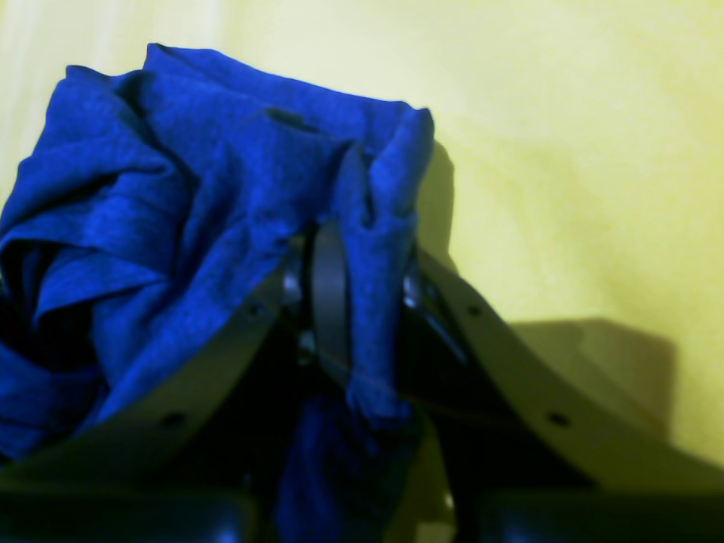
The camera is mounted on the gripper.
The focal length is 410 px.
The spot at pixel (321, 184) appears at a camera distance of 12 cm.
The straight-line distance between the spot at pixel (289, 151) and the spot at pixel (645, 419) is 11 cm.
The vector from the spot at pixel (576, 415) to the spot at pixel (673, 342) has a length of 5 cm.
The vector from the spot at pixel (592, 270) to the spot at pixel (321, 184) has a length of 7 cm.
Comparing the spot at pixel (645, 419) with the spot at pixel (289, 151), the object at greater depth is the spot at pixel (289, 151).
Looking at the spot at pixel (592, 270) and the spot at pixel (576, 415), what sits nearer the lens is the spot at pixel (576, 415).
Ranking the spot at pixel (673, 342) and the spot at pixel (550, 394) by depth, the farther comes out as the spot at pixel (673, 342).
